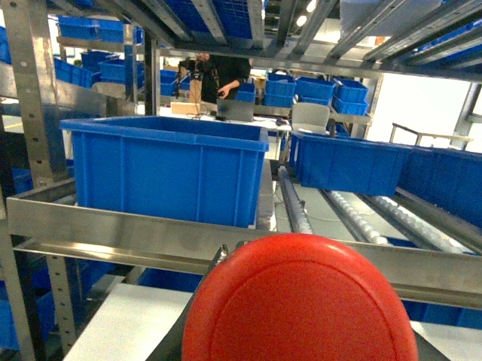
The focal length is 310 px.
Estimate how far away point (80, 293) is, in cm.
81.7
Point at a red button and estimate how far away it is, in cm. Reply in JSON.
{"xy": [298, 297], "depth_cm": 6.5}
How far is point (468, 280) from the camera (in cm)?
53.7
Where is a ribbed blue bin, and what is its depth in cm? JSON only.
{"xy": [175, 168], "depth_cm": 50.7}
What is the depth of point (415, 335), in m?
0.063
